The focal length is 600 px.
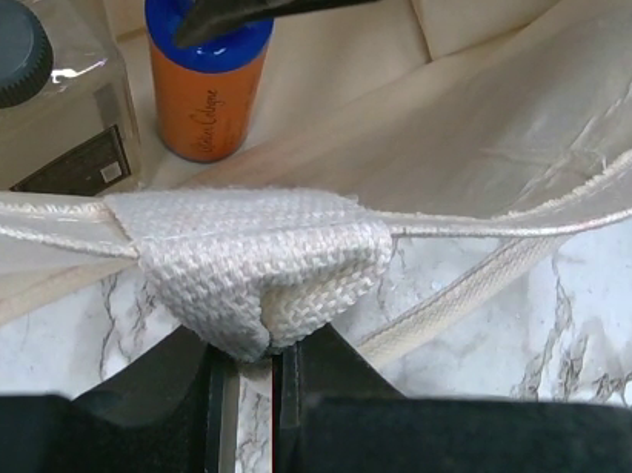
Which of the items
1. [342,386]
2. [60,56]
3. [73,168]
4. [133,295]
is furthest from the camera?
[133,295]

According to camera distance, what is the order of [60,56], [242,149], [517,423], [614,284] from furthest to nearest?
[614,284], [242,149], [60,56], [517,423]

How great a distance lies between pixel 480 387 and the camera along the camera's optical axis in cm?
38.5

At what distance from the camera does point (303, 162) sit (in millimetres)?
378

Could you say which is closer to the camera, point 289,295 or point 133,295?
point 289,295

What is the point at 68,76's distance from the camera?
0.664ft

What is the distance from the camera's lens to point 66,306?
1.122 ft

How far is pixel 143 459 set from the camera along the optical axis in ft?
0.149

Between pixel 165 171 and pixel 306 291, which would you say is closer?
pixel 306 291

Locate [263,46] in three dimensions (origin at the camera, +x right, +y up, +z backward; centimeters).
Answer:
(-2.3, 8.2, -25.7)

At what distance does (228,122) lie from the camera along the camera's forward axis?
31.4 centimetres

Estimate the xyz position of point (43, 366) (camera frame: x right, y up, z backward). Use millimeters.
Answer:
(-152, -73, -333)

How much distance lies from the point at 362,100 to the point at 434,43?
0.203ft

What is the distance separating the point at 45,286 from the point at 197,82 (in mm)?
158

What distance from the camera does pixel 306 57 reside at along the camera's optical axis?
396 mm

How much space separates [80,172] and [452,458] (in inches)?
10.34

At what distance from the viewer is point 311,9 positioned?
21.3 centimetres

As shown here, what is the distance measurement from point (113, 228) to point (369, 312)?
30.3cm

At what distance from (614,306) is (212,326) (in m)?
0.393

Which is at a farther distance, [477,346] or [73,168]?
[477,346]

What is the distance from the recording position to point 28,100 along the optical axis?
0.196 meters

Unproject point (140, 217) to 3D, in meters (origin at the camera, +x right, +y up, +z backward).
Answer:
(-0.025, 0.003, -0.086)

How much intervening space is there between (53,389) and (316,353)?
0.287m
